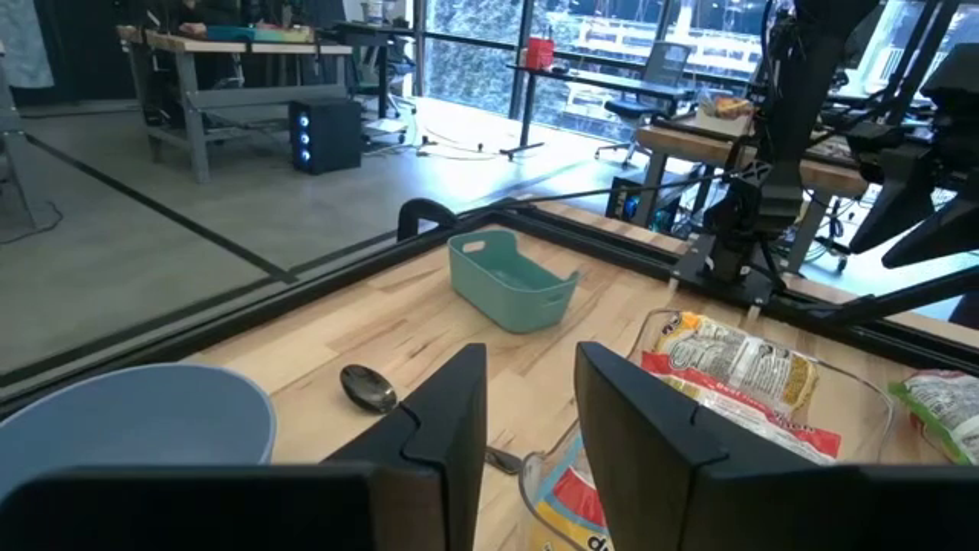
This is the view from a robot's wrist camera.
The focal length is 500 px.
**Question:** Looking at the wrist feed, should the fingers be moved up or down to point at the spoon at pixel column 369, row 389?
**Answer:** down

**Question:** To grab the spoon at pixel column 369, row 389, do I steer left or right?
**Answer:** left

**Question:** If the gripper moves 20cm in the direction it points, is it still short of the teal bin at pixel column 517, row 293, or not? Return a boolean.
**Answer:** True

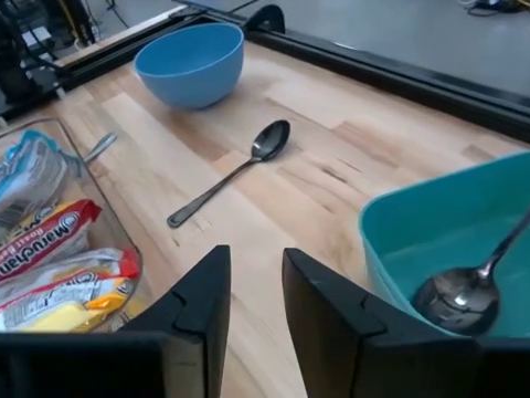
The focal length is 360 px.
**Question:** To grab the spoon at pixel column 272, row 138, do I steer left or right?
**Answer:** right

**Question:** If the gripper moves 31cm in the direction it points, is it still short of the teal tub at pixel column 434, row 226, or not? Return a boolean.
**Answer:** False

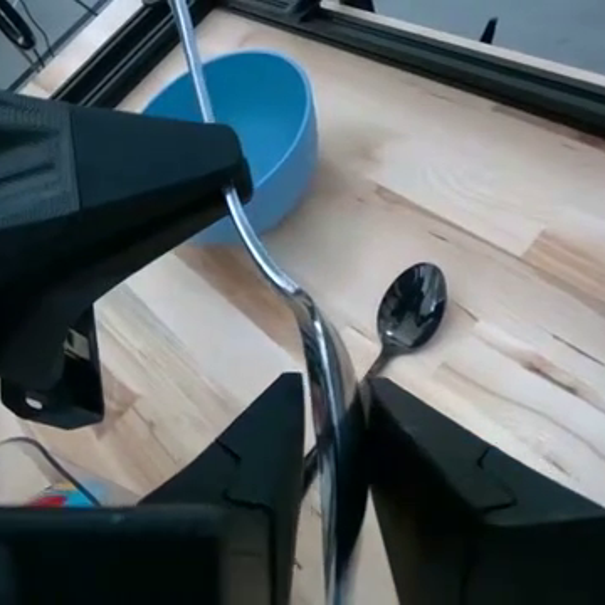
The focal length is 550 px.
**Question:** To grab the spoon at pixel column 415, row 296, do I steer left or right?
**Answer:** right

